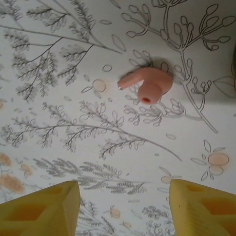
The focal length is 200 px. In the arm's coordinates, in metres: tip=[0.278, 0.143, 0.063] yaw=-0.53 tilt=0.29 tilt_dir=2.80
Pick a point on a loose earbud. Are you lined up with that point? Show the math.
Loose earbud: pixel (147, 83)
Going straight down, the gripper lands at: (145, 128)
Gap right in the image ≈ 0.002 m
Gap up in the image ≈ 0.038 m
Image right, in the arm's axes = (cos(yaw), sin(yaw)) = (cos(-0.53), sin(-0.53)) = (0.863, -0.506)
Image up, in the arm's axes = (-sin(yaw), cos(yaw)) = (0.506, 0.863)
Move = gap right × image right + gap up × image up = 0.002 × (0.863, -0.506) + 0.038 × (0.506, 0.863) = (0.021, 0.032) m
Target = tip + move = (0.278, 0.143) + (0.021, 0.032) = (0.299, 0.175) m
Length of the move = √(0.021² + 0.032²) = 0.038 m
Lined up (within 0.02 m)? 0.038 ≥ 0.02, so no
